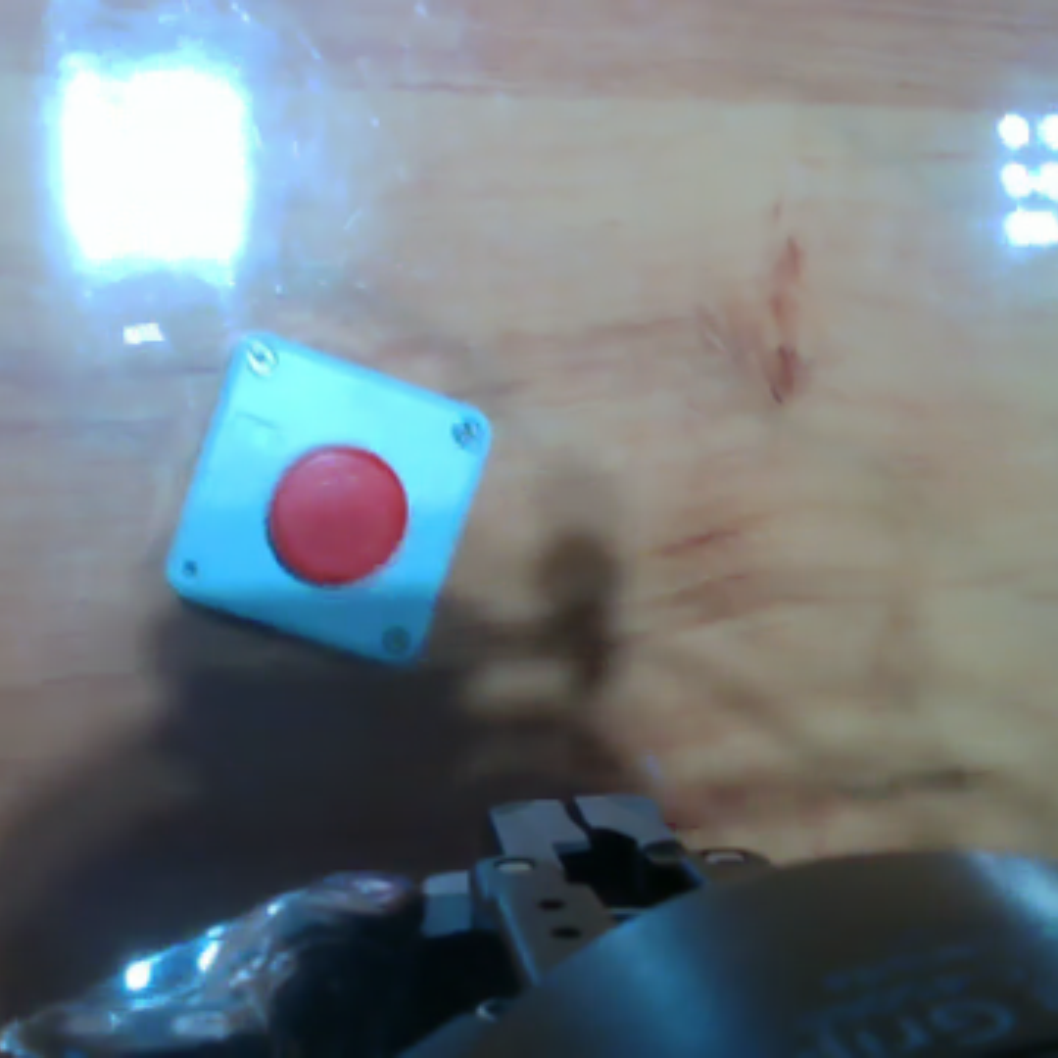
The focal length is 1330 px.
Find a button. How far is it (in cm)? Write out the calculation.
Position in the image: (336, 506)
Edges: (268, 517), (407, 517)
Span in the image = 407 − 268 = 139 px
Real span ≈ 3.5 cm
Depth = focal length × real span / span in the image = 1330 × 3.5 / 139 = 33.5 cm
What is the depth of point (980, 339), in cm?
43.9
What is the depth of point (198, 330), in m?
0.410
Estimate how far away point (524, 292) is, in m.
0.420
